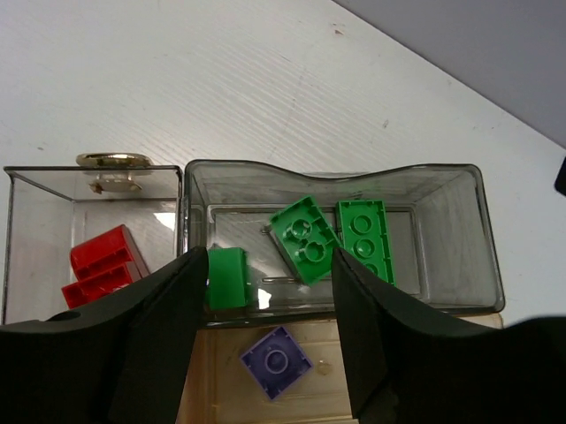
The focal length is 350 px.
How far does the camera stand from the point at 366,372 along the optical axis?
0.303ft

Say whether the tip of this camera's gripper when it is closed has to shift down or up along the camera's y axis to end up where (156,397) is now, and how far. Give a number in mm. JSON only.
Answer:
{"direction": "down", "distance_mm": 32}

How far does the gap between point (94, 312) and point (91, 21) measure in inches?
9.63

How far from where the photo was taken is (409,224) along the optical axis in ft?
0.81

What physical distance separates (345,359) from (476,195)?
4.87 inches

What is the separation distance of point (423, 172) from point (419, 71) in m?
0.12

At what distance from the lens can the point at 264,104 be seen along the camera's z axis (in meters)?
0.25

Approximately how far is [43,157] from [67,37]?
87 mm

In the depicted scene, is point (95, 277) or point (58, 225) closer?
point (95, 277)

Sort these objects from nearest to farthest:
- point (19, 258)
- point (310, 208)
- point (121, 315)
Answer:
point (121, 315) → point (19, 258) → point (310, 208)

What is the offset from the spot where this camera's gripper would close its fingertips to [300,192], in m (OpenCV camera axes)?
(0.017, -0.032, 0.062)

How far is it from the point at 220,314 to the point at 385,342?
0.11 metres

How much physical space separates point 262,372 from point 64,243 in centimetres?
14.6

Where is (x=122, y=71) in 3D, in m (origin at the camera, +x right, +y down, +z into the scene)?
(-0.111, -0.101, 0.238)

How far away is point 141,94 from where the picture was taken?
0.24m

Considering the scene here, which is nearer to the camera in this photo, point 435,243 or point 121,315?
point 121,315

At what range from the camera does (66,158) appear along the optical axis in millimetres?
224

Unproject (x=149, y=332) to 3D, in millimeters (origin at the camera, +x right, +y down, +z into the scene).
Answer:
(-34, 29, 88)

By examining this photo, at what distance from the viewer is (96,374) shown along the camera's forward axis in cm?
6.3

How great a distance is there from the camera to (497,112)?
0.27 metres

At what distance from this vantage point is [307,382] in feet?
0.72

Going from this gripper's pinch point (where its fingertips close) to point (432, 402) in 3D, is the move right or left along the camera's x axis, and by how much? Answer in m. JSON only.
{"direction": "right", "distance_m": 0.032}

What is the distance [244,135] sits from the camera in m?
0.24

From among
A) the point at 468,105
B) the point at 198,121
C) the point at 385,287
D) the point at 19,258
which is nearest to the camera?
the point at 385,287

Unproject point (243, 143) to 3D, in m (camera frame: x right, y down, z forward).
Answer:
(-0.028, -0.051, 0.241)

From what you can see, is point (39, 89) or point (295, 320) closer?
point (295, 320)

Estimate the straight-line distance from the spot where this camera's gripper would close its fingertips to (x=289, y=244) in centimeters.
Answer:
6.2
